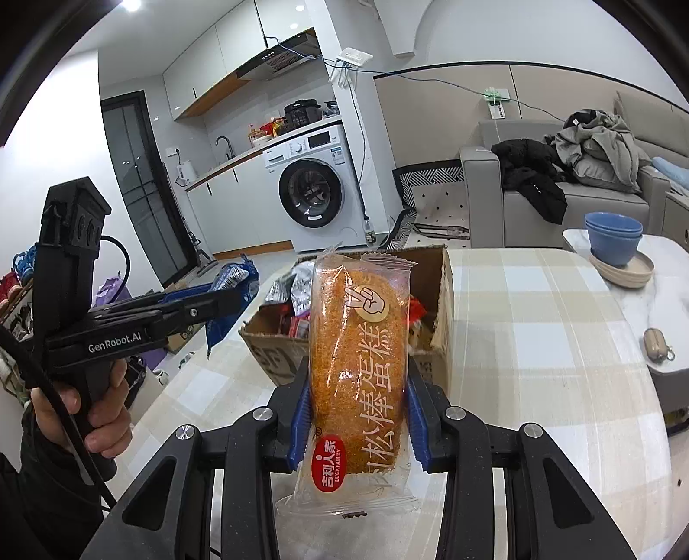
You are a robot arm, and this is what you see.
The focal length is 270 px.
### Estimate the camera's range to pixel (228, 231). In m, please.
2.507m

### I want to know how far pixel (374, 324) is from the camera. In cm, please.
10.4cm

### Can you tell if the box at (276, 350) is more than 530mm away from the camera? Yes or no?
no

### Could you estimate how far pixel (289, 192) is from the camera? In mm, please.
1897mm

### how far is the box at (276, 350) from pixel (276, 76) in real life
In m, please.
2.722m

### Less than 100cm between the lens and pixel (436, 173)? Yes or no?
no

